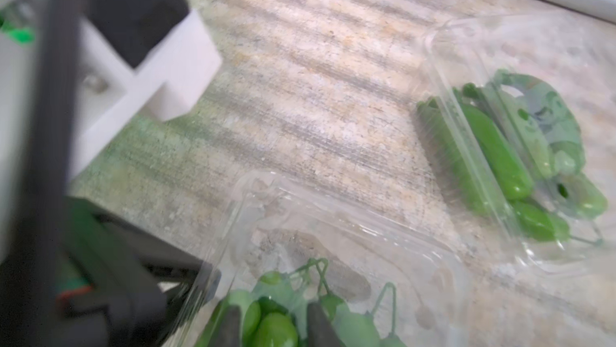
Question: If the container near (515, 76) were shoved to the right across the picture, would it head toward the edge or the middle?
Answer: the edge

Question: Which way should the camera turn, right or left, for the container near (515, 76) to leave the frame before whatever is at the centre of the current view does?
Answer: left

